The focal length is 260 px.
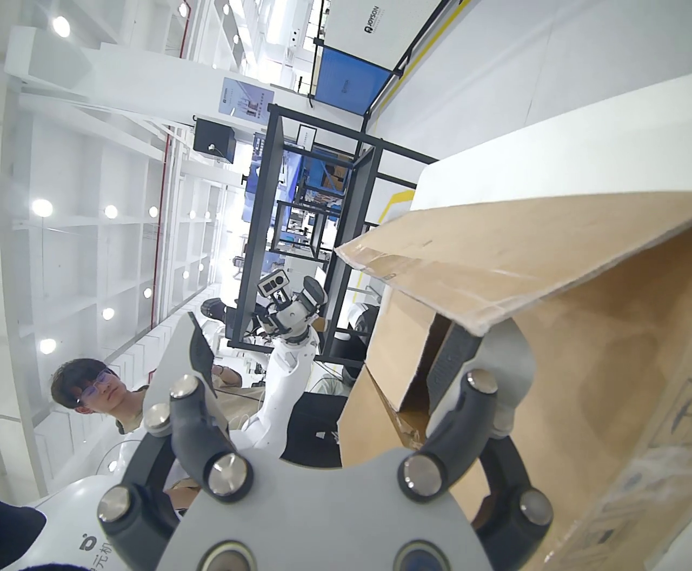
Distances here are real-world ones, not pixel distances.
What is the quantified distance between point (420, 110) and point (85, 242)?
4610mm

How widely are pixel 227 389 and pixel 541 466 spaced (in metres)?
1.078

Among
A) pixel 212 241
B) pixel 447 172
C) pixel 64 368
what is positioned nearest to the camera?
pixel 447 172

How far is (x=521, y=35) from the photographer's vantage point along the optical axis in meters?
1.186

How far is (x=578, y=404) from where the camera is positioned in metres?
0.122

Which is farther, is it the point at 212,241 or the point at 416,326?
the point at 212,241

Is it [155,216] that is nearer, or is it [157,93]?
[157,93]

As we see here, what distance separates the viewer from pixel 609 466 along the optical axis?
103 millimetres

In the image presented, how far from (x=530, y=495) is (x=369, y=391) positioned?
0.313 m

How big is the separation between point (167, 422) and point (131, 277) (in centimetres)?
559.5

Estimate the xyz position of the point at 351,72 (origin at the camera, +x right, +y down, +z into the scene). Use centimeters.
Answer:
(22.0, -283.0, 319.3)

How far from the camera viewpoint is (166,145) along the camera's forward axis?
4.298 metres

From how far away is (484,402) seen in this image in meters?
0.067

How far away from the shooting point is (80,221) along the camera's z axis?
11.160ft

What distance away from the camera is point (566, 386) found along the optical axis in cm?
12.9

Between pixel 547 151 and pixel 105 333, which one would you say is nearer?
pixel 547 151

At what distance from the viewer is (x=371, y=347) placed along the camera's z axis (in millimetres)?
397

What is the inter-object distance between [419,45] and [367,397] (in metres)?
3.692

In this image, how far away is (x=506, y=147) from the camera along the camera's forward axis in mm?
405

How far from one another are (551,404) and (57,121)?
477.4 centimetres

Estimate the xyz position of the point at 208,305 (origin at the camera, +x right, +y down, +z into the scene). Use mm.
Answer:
(-866, 107, 1796)

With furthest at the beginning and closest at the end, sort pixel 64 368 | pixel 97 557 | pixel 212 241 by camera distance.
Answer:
pixel 212 241
pixel 64 368
pixel 97 557

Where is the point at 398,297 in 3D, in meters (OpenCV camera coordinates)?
(0.083, 0.011, 0.345)
